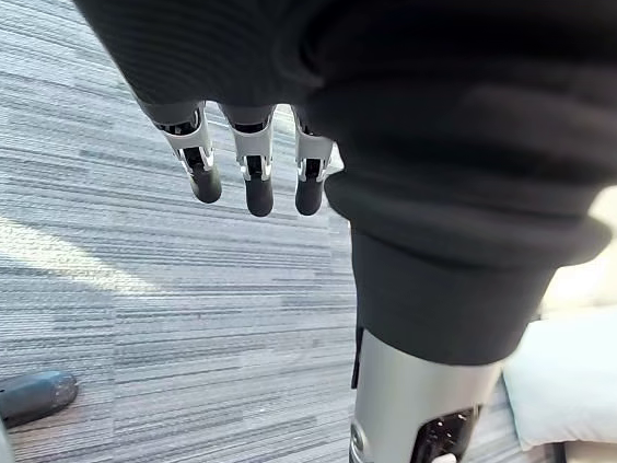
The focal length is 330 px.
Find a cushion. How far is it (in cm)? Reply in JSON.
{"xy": [583, 374], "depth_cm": 99.8}
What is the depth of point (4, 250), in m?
0.488
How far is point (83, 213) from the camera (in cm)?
54.4
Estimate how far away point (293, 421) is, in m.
0.659
